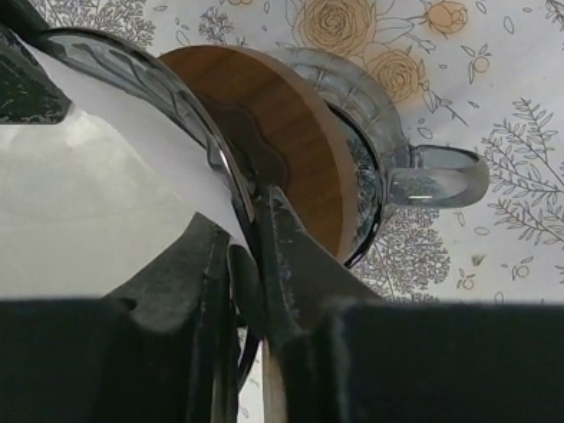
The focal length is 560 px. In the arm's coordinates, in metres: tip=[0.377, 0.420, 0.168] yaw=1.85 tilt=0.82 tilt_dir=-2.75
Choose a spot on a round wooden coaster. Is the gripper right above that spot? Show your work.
Round wooden coaster: pixel (269, 113)
Going straight down, the gripper lands at: (244, 201)
Offset right in the image ~ 0.004 m
Offset up in the image ~ 0.022 m
Image right, in the arm's axes = (cos(yaw), sin(yaw)) = (cos(1.85), sin(1.85)) = (-0.276, 0.961)
Image up, in the arm's axes = (-sin(yaw), cos(yaw)) = (-0.961, -0.276)
Move = offset right * image right + offset up * image up = 0.004 * (-0.276, 0.961) + 0.022 * (-0.961, -0.276) = (-0.022, -0.002) m
Goal = tip + move = (0.377, 0.420) + (-0.022, -0.002) = (0.355, 0.418) m
Length of the move = sqrt((-0.022)**2 + (-0.002)**2) = 0.022 m
Lined up (within 0.02 m)? 0.022 >= 0.02, so no
